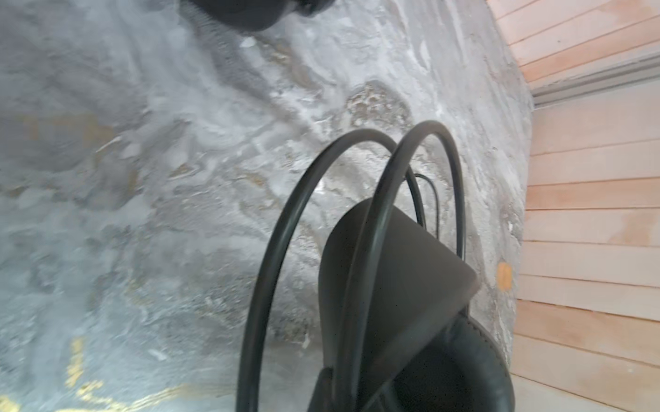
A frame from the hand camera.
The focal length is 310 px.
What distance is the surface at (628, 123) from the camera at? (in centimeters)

60.3 centimeters.

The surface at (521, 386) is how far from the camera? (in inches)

23.2 inches.

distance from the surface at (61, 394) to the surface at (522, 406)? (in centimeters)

70.1 centimeters.

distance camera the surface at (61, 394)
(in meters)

0.165 meters.

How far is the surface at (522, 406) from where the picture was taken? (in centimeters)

57.9 centimeters.

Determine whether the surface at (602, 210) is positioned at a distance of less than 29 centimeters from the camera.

No.

